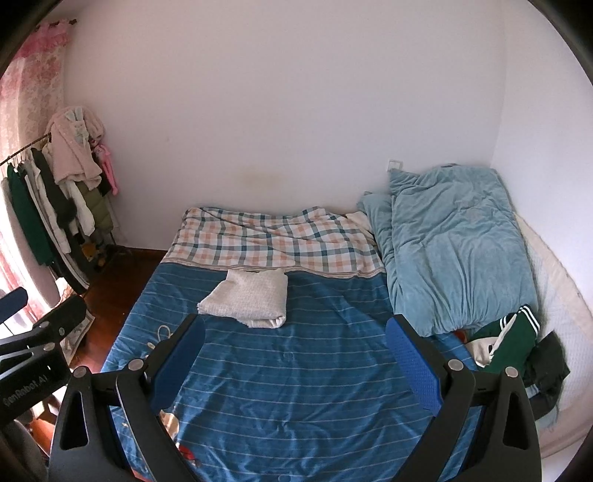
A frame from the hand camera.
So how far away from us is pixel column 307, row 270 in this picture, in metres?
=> around 1.290 m
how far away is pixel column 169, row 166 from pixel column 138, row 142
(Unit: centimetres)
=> around 34.5 cm
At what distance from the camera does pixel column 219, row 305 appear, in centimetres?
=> around 102.8 cm
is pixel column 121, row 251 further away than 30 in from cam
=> yes
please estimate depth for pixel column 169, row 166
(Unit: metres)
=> around 1.398 m
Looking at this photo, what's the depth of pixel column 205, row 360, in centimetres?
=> around 83.1 cm
